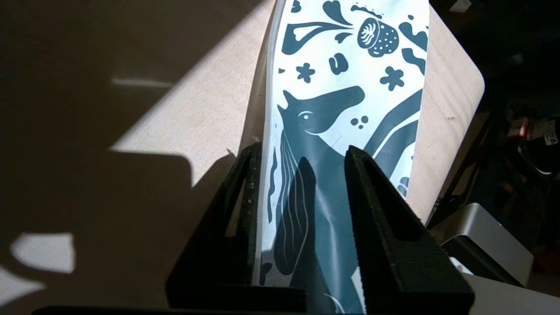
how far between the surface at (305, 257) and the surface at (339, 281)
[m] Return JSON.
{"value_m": 0.022}
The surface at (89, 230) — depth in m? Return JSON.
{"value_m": 0.118}
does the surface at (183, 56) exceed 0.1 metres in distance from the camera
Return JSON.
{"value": true}
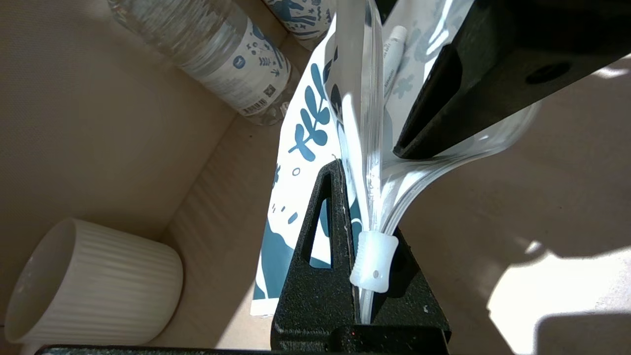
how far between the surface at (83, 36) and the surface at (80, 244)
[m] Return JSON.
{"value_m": 0.164}
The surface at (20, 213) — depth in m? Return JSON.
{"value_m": 0.271}
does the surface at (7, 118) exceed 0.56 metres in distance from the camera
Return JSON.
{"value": false}
